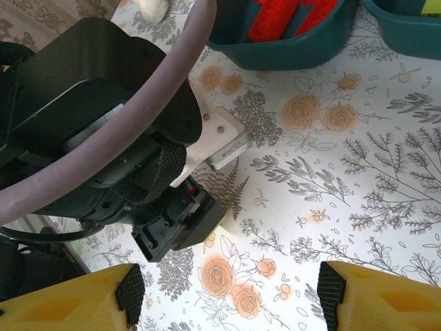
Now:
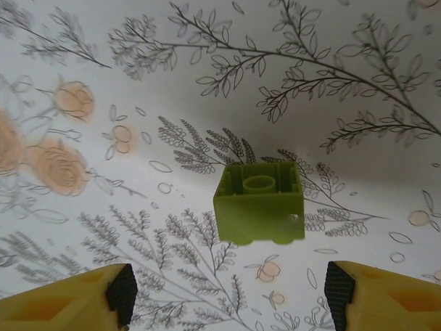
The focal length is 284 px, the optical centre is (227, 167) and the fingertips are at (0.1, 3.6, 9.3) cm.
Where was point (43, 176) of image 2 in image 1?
[236, 303]
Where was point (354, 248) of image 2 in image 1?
out of view
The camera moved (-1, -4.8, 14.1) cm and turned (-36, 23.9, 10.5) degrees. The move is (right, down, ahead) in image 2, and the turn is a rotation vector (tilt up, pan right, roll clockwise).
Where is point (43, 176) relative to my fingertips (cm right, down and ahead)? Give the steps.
Match in image 1: (236, 303)
Lens distortion: small
Without the rotation = (236, 303) rotated by (36, -23.9, -10.5) degrees = (121, 123)
Disparity in x = 121 - 43 = 78 px
Pixels from centre = 121 - 227 = -106 px
Depth = (focal length * move right - pixels from centre * move ahead) / disparity = (284 * (-1) - (-106) * 14.1) / 78 = (-284 - (-1494.6)) / 78 = 1210.6 / 78 = 15.5 cm
Right of the camera: about -10.2 cm
Down from the camera: about 0.5 cm
From the fingertips = (right, down, depth) - fingertips = (-10.2, 0.5, 15.5) - (0.1, 3.6, 9.3) = (-10.3, -3.1, 6.2) cm
If I closed now, would that point be between the fingertips? no
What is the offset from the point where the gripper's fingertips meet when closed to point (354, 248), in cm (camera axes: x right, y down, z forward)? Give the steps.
Match in image 1: out of view, so can't triangulate
Depth: about 13.6 cm
Right of the camera = (x - centre x) * depth / focal length = (354 - 227) * 13.6 / 284 = 6.1 cm
Down from the camera = (y - centre y) * depth / focal length = (248 - 167) * 13.6 / 284 = 3.9 cm
From the fingertips = (right, down, depth) - fingertips = (6.1, 3.9, 13.6) - (0.1, 3.6, 9.3) = (6.0, 0.3, 4.3) cm
If I closed now, would that point be between the fingertips? no
